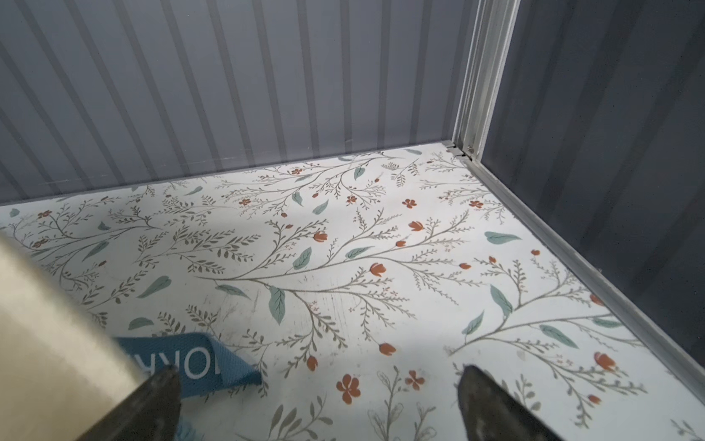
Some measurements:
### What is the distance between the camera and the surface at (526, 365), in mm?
Close to 210 mm.

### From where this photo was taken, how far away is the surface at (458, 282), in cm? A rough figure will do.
The camera is 26 cm from the surface at (458, 282).

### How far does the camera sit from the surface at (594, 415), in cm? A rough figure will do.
Maybe 19 cm.

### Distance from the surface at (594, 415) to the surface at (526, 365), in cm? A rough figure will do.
It comes to 4 cm.

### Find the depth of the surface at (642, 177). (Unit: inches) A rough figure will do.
Close to 11 in.

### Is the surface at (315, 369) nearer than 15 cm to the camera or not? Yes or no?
No.

